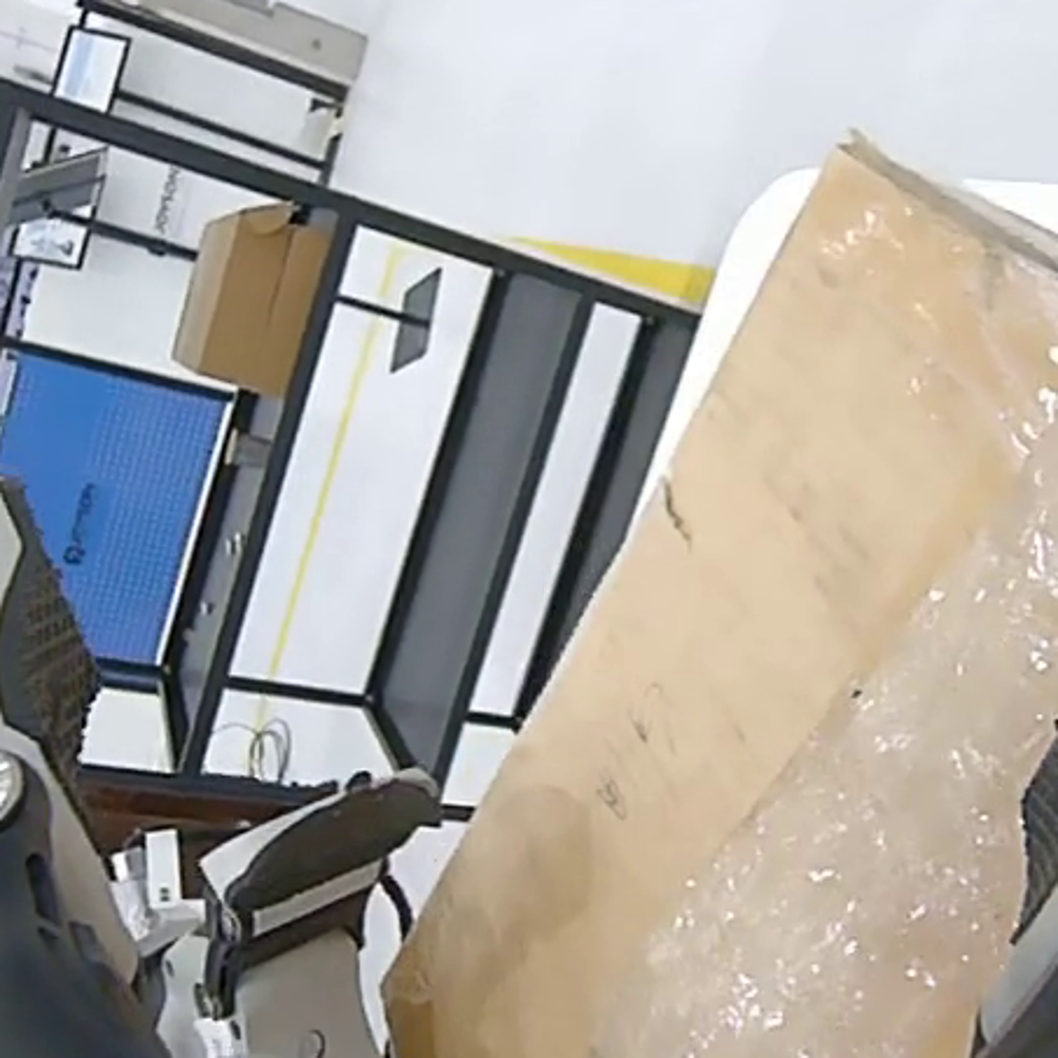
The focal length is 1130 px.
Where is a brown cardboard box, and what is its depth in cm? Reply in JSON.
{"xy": [260, 267], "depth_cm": 129.9}
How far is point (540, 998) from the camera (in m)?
0.274
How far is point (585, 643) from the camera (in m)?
0.297
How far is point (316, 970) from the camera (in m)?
0.303
